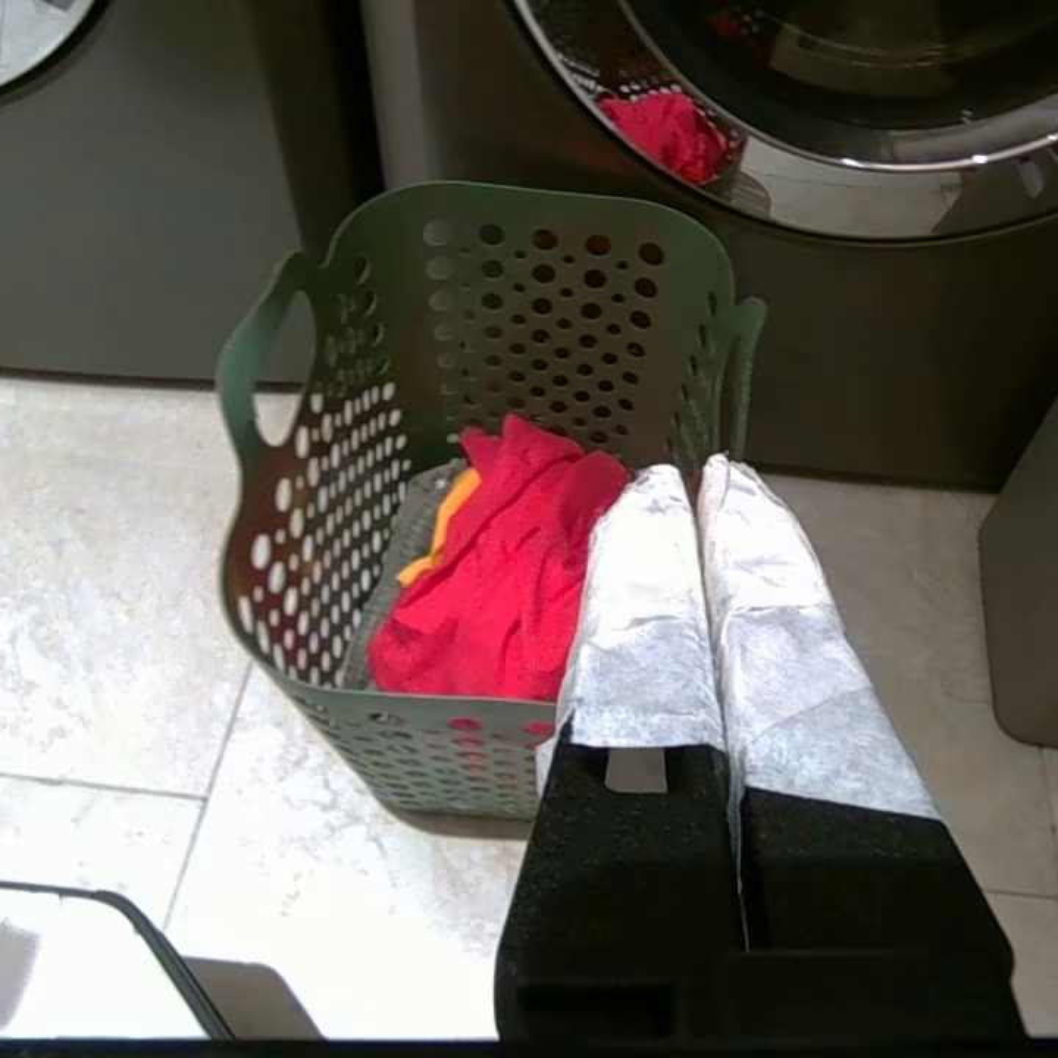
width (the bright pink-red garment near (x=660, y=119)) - 0.05 m
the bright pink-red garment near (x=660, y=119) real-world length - 0.07 m
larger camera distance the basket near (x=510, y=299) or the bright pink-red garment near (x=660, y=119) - the basket
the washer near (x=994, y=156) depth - 0.63 m
